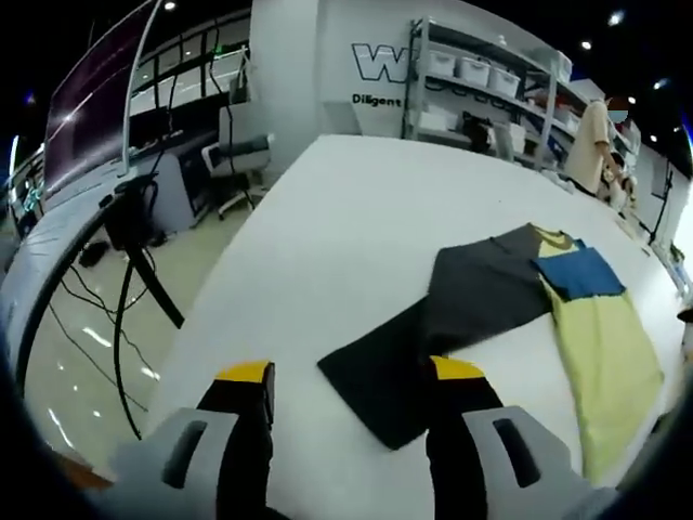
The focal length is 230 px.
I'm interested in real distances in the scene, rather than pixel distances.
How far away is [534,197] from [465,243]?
468 millimetres

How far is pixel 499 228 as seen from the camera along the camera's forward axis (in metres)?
0.33

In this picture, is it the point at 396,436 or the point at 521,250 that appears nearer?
the point at 396,436

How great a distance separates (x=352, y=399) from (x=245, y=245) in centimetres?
21.8

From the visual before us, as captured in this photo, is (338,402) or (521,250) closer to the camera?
(338,402)

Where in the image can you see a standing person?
(593, 141)

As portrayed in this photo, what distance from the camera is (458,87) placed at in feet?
6.08

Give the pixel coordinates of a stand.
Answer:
(129, 217)

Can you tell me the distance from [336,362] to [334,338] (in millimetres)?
23

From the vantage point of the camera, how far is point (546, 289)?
8.18 inches

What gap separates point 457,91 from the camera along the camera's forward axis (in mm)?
1893

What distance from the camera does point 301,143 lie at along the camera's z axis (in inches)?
81.24

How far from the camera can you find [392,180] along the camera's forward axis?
0.45m

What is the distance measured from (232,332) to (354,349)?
10.5cm

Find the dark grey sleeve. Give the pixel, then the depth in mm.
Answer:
(454, 304), 201 mm

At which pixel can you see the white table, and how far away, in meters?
(325, 217), 0.321 meters

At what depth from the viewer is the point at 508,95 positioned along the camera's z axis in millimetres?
1343

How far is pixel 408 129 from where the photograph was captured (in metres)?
1.95

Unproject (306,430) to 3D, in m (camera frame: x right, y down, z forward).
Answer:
(-0.029, 0.111, 0.118)

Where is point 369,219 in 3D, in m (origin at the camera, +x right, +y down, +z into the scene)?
(0.026, -0.058, 0.321)

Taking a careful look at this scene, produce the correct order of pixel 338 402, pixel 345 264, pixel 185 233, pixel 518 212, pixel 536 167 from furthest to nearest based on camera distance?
1. pixel 536 167
2. pixel 185 233
3. pixel 518 212
4. pixel 345 264
5. pixel 338 402
